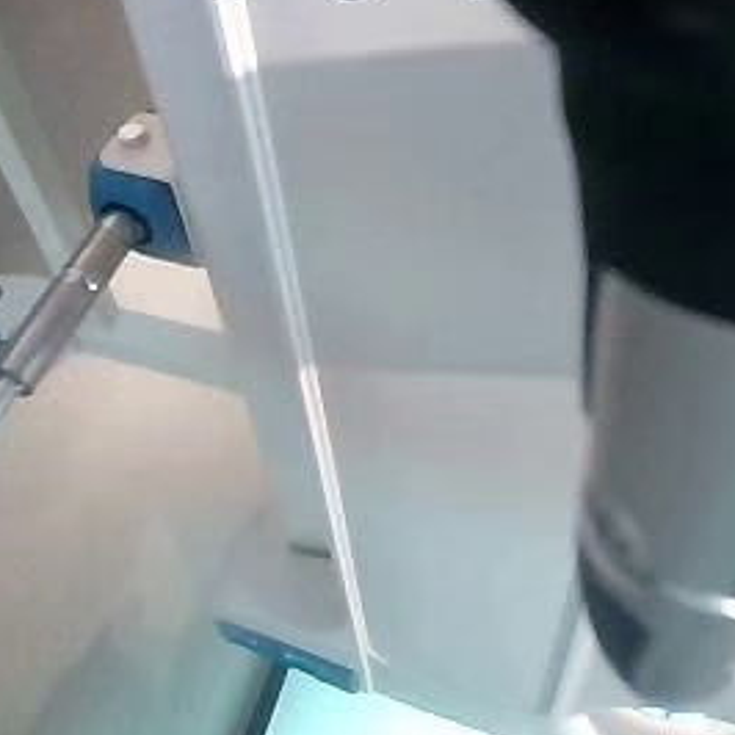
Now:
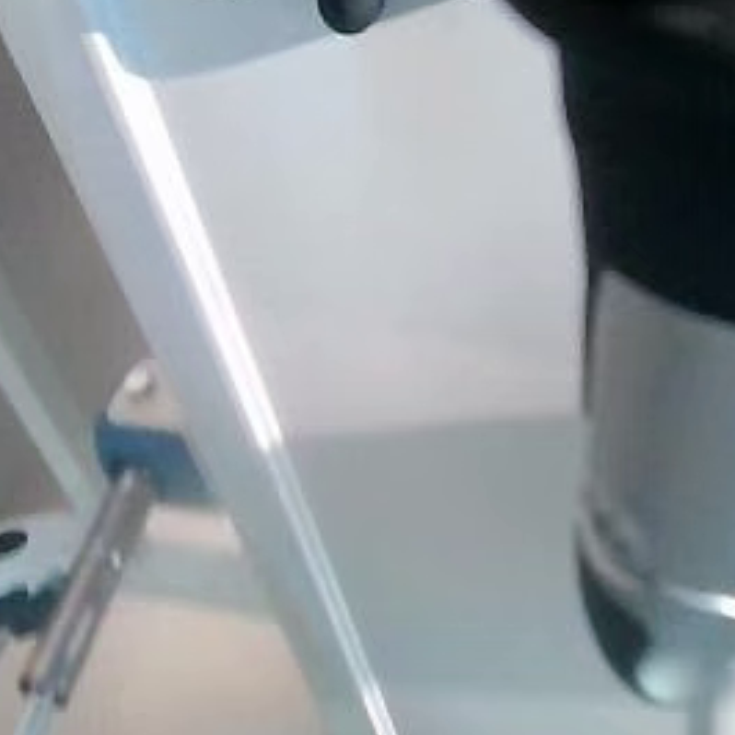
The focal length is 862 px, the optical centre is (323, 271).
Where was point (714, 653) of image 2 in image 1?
on the gripper
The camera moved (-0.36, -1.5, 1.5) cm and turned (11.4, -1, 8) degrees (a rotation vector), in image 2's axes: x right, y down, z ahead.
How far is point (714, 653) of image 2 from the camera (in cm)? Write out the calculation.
Match in image 1: it moves with the camera, so can't triangulate
Depth by eye ≈ 8.8 cm
